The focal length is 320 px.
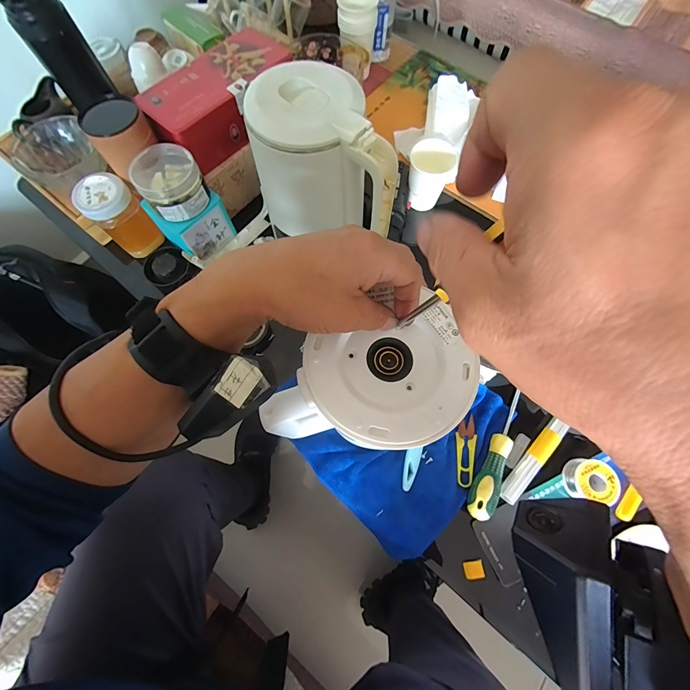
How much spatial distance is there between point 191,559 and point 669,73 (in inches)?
55.38

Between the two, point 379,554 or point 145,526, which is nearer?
point 145,526

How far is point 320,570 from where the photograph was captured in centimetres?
80.0

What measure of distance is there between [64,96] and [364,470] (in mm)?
773

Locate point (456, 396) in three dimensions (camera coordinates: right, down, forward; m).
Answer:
(0.087, 0.040, 0.248)

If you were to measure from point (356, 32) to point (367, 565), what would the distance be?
3.746 ft

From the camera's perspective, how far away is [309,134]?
0.325m

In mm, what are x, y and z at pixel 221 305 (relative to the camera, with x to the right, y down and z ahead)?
(-74, -24, 192)

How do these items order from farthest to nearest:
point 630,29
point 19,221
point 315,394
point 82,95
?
point 630,29 > point 19,221 > point 82,95 > point 315,394

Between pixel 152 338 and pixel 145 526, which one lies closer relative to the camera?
pixel 152 338

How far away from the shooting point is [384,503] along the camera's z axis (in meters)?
0.412

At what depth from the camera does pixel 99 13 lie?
680mm

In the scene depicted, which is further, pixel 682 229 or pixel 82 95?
pixel 82 95

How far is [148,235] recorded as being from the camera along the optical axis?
19.95 inches

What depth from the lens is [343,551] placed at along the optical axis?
0.816 meters

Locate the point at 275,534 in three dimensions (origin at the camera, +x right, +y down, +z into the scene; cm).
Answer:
(-17.9, 49.0, 82.6)

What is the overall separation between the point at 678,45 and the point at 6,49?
4.884 ft

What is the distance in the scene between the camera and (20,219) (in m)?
0.670

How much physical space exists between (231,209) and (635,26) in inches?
43.83

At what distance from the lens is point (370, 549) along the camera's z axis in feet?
2.648

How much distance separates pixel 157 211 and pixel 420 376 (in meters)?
0.418

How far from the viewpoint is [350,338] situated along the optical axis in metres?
0.270

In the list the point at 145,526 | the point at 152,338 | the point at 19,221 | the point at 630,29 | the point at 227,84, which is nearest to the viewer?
the point at 152,338
